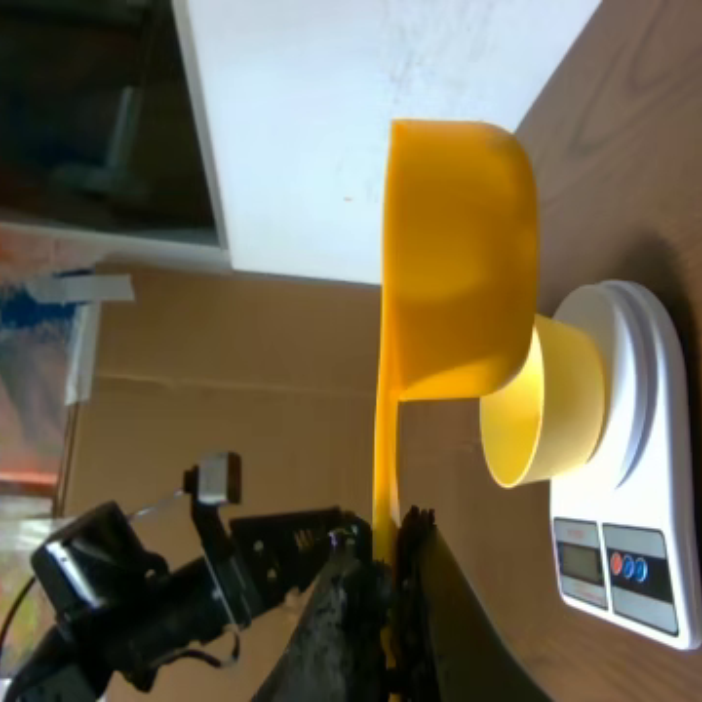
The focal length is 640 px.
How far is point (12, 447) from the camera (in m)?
1.104
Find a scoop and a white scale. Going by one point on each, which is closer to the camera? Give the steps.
Scoop: pixel (461, 188), depth ≈ 9.6 cm
White scale: pixel (621, 500), depth ≈ 38.5 cm
Compare the depths: 9.6 < 38.5
Answer: scoop
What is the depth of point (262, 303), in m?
1.204
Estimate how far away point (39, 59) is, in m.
1.206
